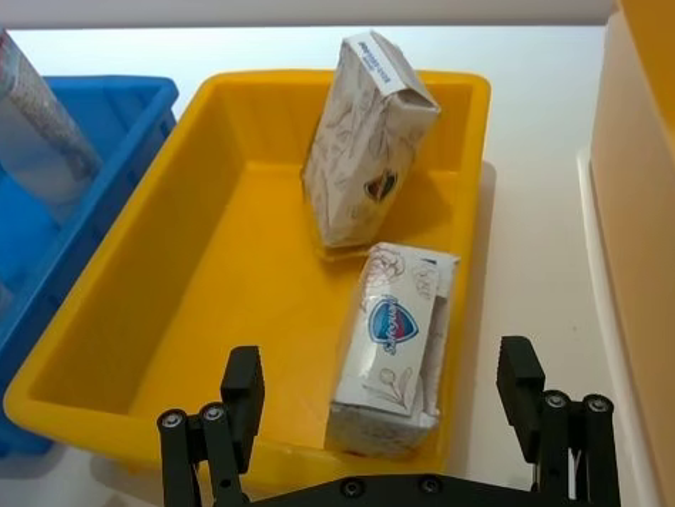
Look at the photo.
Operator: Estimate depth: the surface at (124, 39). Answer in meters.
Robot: around 0.566 m
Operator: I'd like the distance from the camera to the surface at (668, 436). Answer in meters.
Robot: around 0.213 m
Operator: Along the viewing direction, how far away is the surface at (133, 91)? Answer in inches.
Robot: around 14.8 in
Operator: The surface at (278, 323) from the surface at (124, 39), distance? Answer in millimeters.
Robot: around 395 mm
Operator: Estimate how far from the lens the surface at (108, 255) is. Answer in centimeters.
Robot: around 27.8 cm
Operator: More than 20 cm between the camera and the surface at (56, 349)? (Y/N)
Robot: Y
